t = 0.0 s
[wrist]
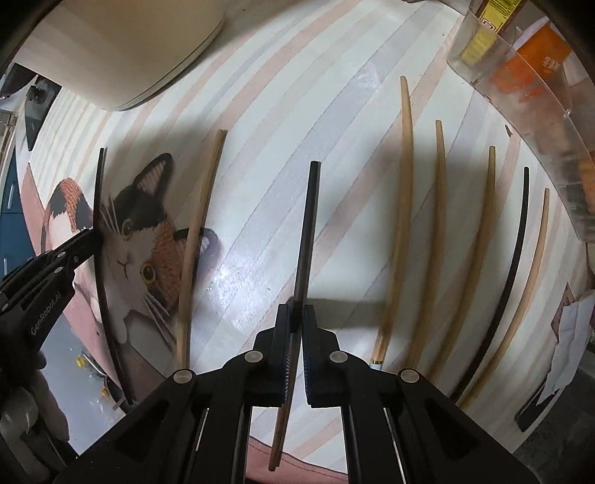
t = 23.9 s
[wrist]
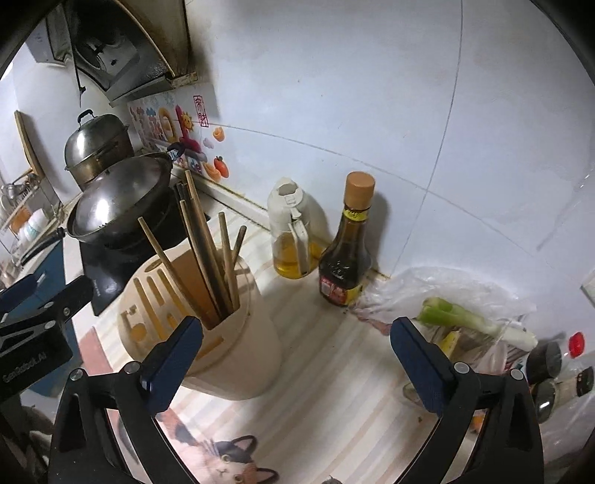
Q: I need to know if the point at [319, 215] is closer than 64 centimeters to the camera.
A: Yes.
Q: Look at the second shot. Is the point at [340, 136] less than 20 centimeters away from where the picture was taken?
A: No.
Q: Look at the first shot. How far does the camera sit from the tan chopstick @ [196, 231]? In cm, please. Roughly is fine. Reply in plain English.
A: It's about 13 centimeters away.
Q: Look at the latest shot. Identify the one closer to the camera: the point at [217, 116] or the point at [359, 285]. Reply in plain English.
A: The point at [359, 285].
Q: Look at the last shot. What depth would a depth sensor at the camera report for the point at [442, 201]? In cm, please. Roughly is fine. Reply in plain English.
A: It's roughly 22 centimeters from the lens.
